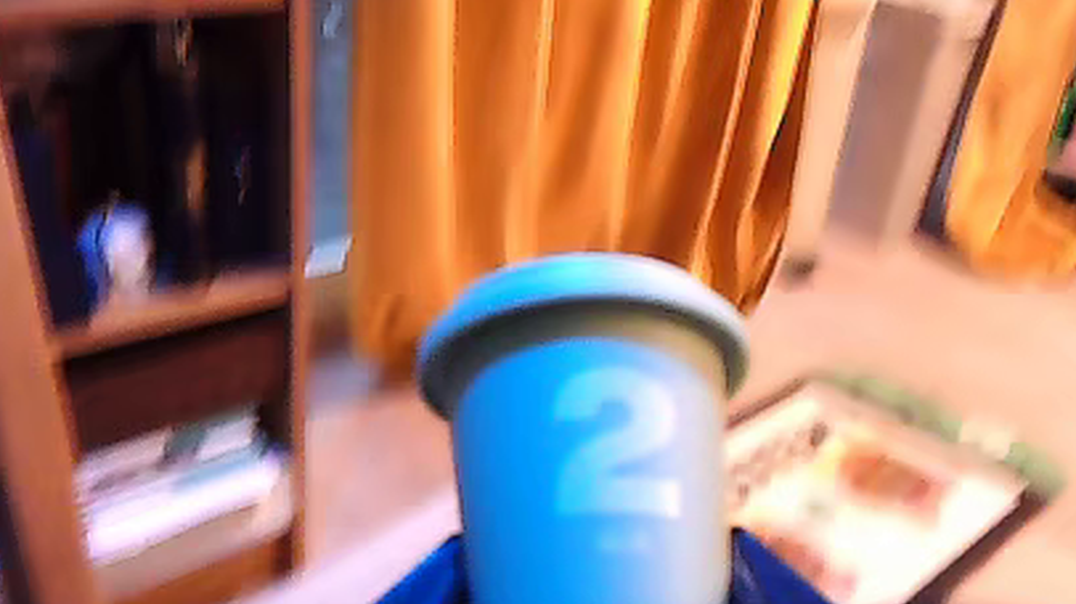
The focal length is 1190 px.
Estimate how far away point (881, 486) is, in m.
1.736
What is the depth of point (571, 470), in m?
0.113
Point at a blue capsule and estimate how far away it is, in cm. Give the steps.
Location: (584, 486)
Edge pixels: (459, 492), (724, 492)
Span in pixels = 724 - 459 = 265 px
Actual span: about 2.6 cm
Distance from the camera = focal length * actual span / span in pixels = 1190 * 2.6 / 265 = 11.7 cm
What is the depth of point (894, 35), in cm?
232.1
